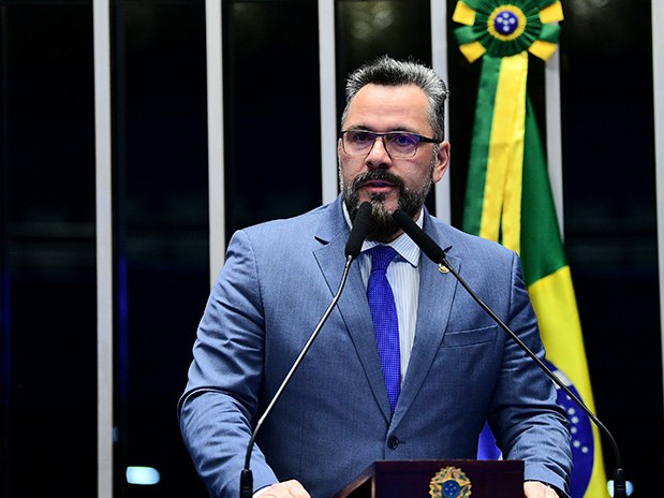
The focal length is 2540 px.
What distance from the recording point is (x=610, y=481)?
29.2 feet

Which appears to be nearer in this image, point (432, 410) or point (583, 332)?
point (432, 410)

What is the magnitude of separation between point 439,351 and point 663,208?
426 centimetres

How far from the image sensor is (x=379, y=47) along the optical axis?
9.54 m

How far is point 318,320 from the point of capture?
5.10m

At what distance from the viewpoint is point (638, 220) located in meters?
9.33

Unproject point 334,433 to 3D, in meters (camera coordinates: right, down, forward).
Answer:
(0.00, 0.36, 5.04)

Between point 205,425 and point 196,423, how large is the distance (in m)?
0.05

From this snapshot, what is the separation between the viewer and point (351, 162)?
5.18 metres

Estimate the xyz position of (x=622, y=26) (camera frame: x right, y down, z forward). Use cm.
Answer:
(108, -83, 944)

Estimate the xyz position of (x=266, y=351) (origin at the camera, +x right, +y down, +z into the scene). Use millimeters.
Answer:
(-132, 206, 5128)

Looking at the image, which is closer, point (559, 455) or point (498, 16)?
point (559, 455)

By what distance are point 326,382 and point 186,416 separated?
34 cm

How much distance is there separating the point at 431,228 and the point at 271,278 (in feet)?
1.59

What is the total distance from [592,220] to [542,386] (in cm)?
402

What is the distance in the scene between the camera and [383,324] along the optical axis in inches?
204

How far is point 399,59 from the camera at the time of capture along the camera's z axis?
9.39 m

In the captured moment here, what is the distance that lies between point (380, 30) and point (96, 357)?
5.32ft

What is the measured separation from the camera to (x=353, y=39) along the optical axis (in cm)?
956

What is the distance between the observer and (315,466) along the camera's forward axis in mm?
5053
